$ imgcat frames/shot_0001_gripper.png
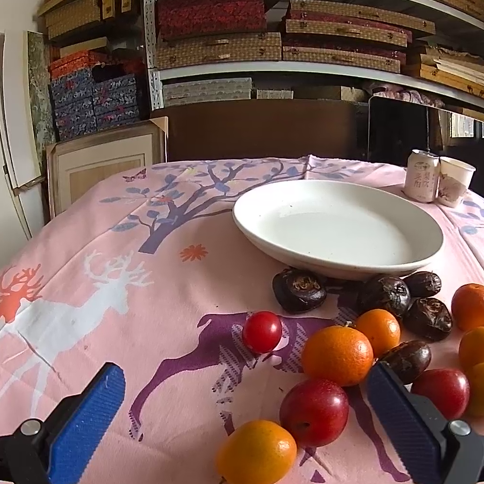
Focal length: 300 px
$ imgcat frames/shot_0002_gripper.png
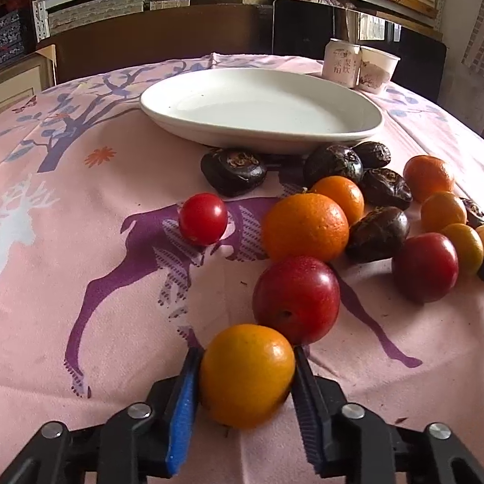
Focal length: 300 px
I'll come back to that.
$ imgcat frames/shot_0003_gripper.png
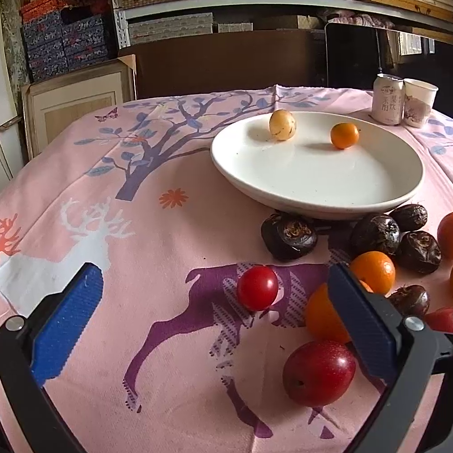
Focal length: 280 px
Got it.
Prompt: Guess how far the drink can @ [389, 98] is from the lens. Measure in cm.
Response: 41 centimeters

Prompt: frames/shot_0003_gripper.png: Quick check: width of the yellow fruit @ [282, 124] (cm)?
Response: 4 centimeters

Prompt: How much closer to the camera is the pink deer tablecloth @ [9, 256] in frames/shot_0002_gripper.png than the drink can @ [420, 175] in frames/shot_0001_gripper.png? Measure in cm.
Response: 28 centimeters

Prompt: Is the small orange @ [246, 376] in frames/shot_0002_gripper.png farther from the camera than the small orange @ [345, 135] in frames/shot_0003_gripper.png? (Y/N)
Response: N

